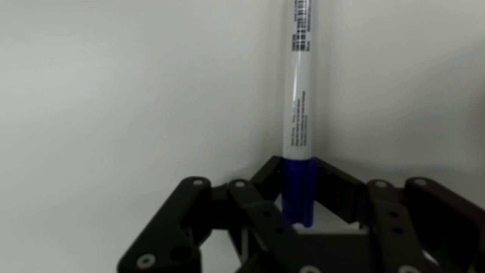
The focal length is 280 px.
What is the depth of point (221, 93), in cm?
17.2
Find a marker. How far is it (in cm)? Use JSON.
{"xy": [298, 165], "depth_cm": 15.1}
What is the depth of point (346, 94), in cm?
16.4
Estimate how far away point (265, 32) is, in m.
0.16
